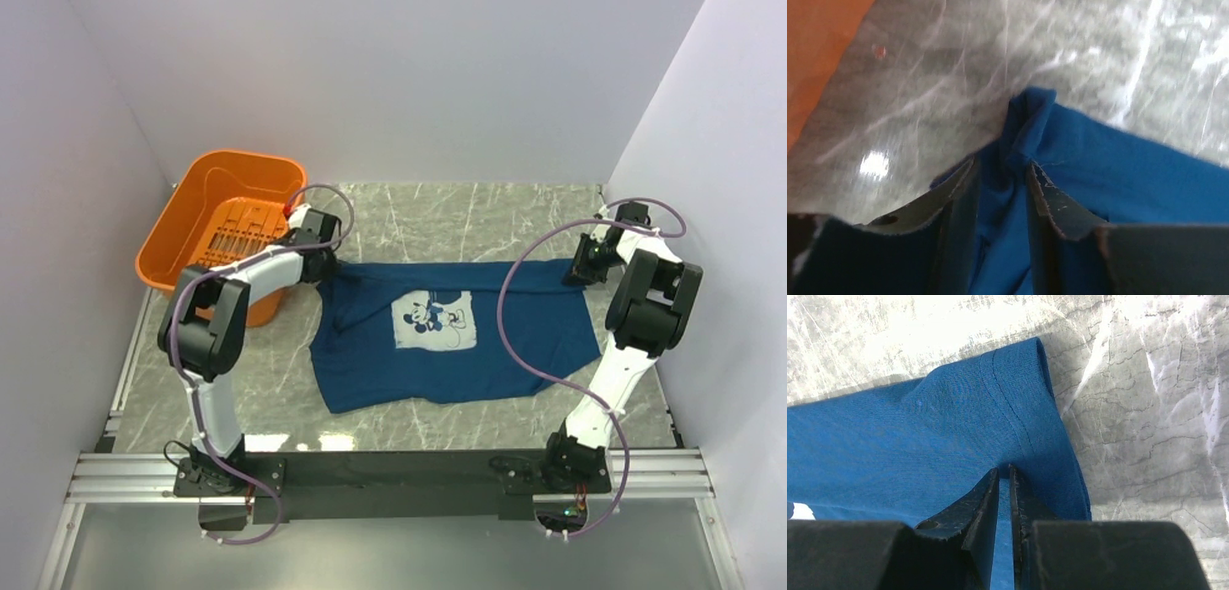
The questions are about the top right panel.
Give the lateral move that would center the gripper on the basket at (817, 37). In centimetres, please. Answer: My estimate is 9.0 cm to the left.
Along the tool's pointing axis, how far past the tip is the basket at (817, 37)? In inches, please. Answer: Estimated 1.7 in.
